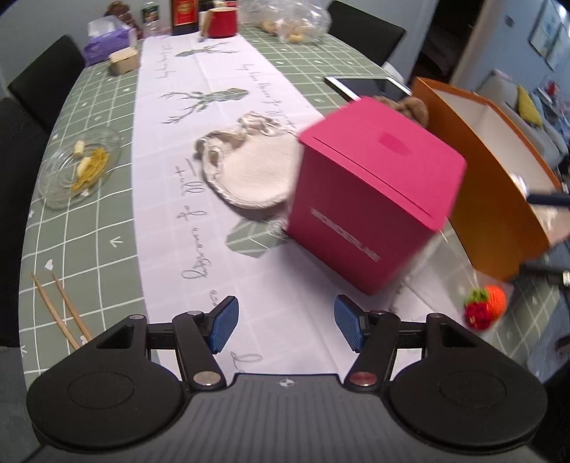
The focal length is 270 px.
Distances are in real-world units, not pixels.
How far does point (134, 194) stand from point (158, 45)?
0.608m

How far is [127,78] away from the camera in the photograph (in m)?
0.434

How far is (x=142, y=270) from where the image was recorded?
0.228 meters

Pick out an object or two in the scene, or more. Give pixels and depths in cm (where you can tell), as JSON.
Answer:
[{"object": "orange box", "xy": [498, 200], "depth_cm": 22.6}, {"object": "tablet", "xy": [370, 86], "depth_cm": 47.6}, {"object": "pink cube box", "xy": [374, 200], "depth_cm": 16.4}, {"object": "beige round cloth", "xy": [256, 173], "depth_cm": 30.7}, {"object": "glass dish", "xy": [78, 167]}]

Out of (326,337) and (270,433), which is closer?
(270,433)

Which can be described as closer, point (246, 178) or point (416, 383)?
point (416, 383)

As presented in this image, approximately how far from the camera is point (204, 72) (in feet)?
1.475

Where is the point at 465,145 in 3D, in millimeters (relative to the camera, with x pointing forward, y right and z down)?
(256, 219, -110)

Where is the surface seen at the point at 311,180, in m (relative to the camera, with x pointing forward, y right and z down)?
(0.192, 0.019, -0.041)

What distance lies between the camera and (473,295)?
0.235 meters

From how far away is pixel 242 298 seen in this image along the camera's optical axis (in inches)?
8.99

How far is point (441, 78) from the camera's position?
8.025 feet

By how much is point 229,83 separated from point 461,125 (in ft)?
1.284

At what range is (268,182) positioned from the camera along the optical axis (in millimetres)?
301

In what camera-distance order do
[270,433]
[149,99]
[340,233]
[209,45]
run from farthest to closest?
[209,45], [149,99], [340,233], [270,433]

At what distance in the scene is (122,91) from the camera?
0.400m

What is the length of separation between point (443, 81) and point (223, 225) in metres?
3.452

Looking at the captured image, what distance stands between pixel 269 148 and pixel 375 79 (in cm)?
37.7
